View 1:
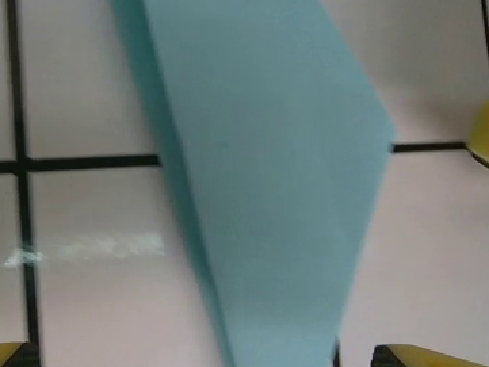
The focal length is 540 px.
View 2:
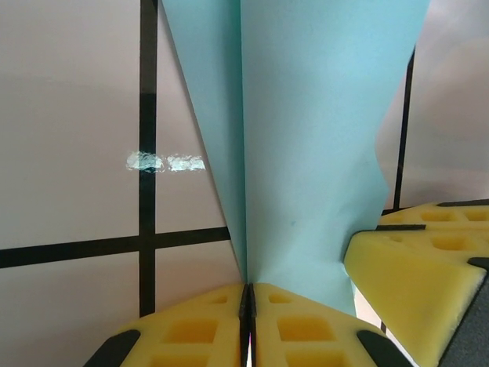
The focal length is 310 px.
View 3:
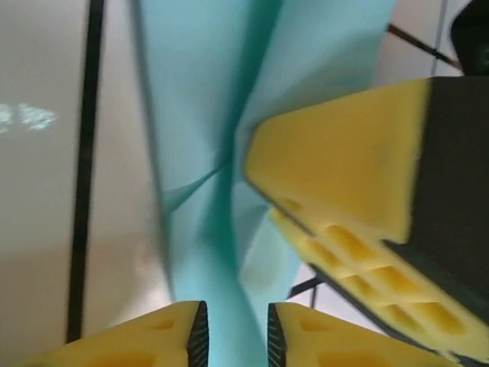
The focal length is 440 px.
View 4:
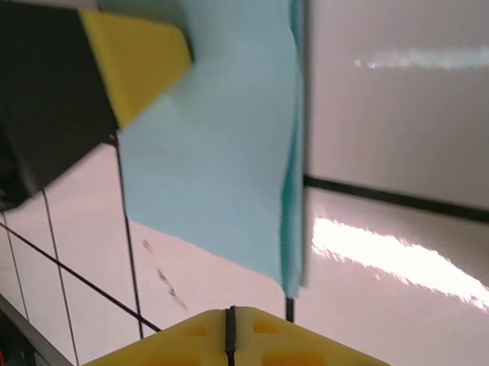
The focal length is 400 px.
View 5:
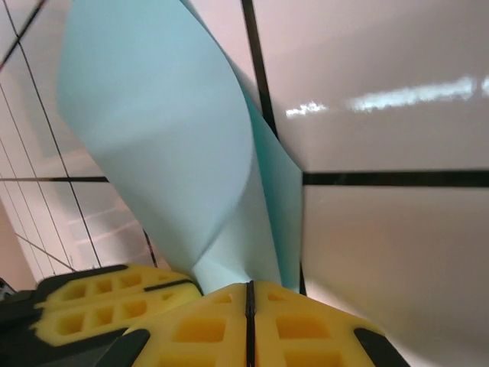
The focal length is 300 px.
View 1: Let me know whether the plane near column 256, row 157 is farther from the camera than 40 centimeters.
no
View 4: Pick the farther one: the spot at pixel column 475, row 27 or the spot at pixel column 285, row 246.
spot at pixel column 285, row 246
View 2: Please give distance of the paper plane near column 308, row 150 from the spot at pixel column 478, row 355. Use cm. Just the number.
6.8
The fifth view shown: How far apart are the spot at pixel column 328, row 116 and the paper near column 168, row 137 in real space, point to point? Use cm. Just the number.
6.8
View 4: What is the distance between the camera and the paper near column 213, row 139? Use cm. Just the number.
14.8
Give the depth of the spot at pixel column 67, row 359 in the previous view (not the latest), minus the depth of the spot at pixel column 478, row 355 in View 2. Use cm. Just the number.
25.0
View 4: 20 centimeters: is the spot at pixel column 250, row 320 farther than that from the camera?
no
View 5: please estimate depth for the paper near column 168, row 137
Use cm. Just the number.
11.9
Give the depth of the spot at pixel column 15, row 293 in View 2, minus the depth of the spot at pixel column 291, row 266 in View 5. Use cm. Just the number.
-3.3
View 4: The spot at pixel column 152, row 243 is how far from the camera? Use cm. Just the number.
19.3
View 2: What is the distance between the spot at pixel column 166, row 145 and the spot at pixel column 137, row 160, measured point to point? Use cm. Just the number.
0.8
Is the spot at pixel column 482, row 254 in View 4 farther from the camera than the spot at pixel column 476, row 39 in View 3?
no
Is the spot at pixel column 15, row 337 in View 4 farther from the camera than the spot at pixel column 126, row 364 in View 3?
yes
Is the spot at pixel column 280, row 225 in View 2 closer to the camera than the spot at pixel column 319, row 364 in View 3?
no
